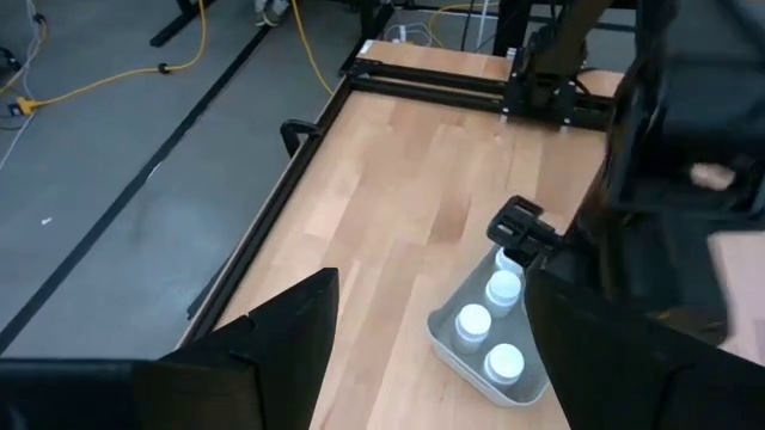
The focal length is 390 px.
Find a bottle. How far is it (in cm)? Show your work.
Pixel: (473, 318)
Opposite edges: (456, 326), (487, 331)
Apparent size = √((487 − 456)² + (331 − 326)²) = 31 px
Physical size ≈ 3.6 cm
Depth = focal length × physical size ÷ apparent size = 390 × 3.6 ÷ 31 = 45.3 cm
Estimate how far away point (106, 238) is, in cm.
171.5
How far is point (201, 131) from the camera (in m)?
2.094
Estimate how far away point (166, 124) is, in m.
2.155
